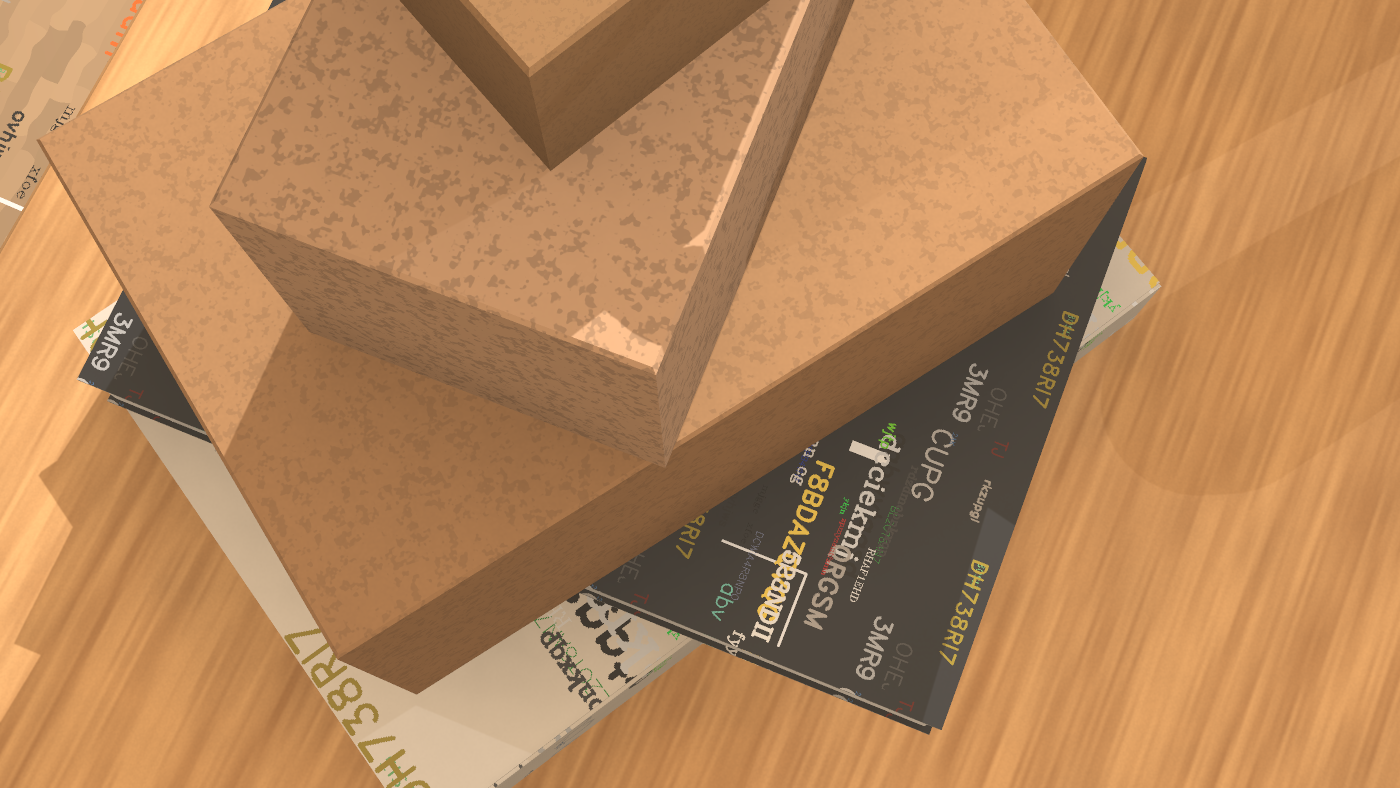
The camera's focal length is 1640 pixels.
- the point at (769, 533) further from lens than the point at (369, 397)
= yep
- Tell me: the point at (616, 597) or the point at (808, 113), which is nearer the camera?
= point at (808, 113)
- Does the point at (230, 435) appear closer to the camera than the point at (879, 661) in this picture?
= yep
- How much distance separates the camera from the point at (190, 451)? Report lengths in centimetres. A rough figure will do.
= 44
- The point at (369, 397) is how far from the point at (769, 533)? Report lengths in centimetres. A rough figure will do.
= 12
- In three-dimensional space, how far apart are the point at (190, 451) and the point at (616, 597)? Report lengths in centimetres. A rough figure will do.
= 12
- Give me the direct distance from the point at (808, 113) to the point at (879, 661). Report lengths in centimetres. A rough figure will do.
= 14
